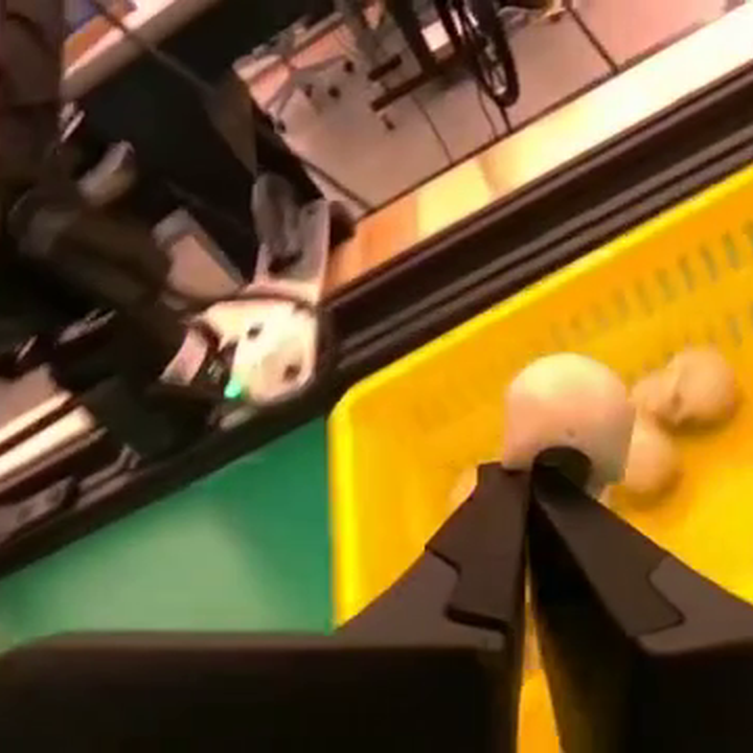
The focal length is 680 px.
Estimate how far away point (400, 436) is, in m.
0.207
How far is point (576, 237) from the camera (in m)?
0.289
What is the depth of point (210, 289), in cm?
32.7
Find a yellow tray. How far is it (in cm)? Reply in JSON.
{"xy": [419, 492], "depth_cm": 19.9}
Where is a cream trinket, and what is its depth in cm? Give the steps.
Position in the image: (563, 411)
Endpoints: (504, 403), (630, 434)
Span in the image = sqrt((630 - 504)^2 + (434 - 403)^2) = 130 px
True span: about 2.0 cm
Depth = focal length * true span / span in the image = 680 * 2.0 / 130 = 10.5 cm
